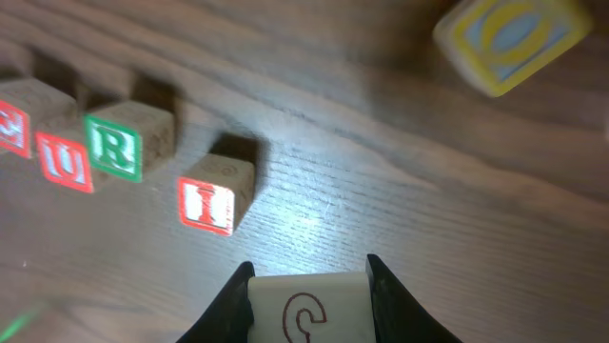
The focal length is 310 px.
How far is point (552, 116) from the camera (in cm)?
13.3
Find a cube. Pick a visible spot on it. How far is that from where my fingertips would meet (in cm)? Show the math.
Where the fingertips would meet: pixel (300, 283), depth ≈ 9.5 cm
Cube: pixel (216, 185), depth ≈ 15.0 cm
Ahead = object depth − fingertip depth = 15.0 − 9.5 = 5.5 cm
Right of the fingertips ≈ -4.1 cm
Down from the fingertips ≈ -2.7 cm
Total distance = √(ahead² + right² + down²) = √(5.5² + (-4.1)² + (-2.7)²) = 7.4 cm
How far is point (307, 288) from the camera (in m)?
0.078
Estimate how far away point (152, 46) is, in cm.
15.6
